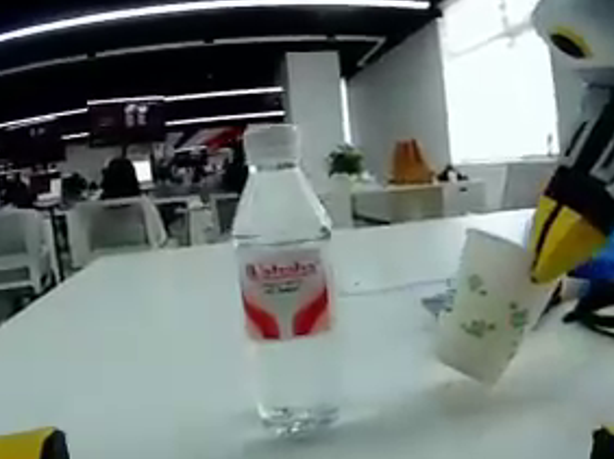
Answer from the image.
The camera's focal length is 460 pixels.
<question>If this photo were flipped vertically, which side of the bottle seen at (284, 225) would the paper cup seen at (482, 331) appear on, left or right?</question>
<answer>right</answer>
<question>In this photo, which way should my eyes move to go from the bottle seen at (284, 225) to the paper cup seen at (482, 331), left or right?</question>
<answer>right</answer>
